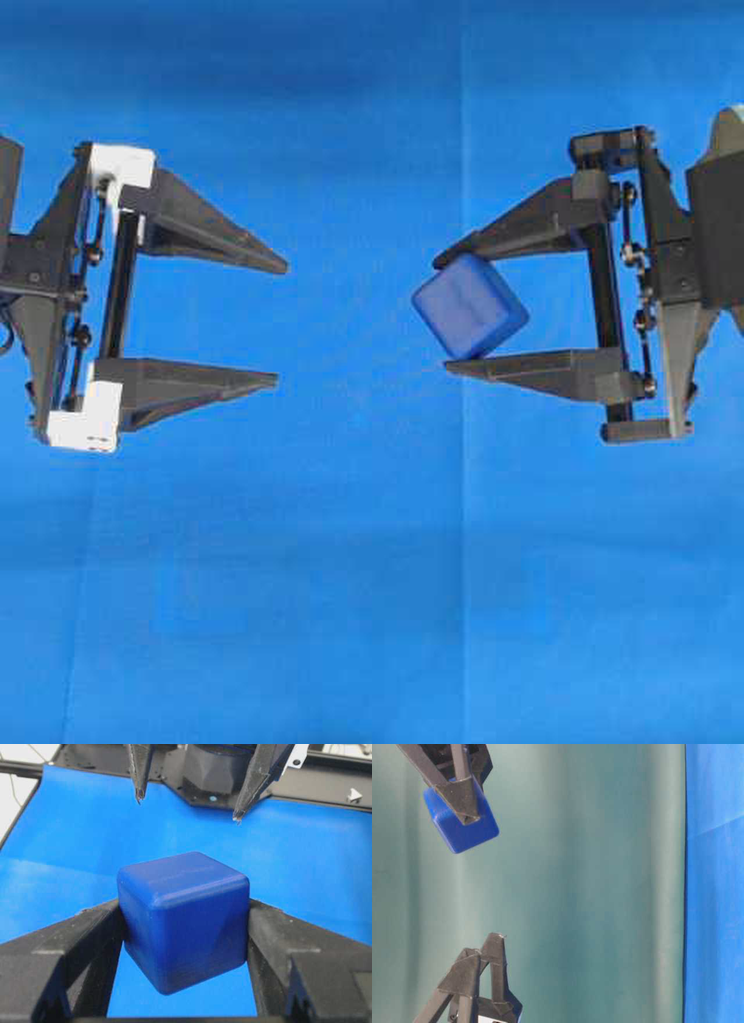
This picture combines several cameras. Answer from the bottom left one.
Input: Would you mind estimating how wide the blue block at (183, 918) is? In inches, please. Tell me briefly.
Output: The blue block at (183, 918) is approximately 1.8in in width.
Input: Camera-to-blue block at (183, 918) range? In inches, please. Answer in a sentence.
Output: The distance between the lens and the blue block at (183, 918) is 4.9in.
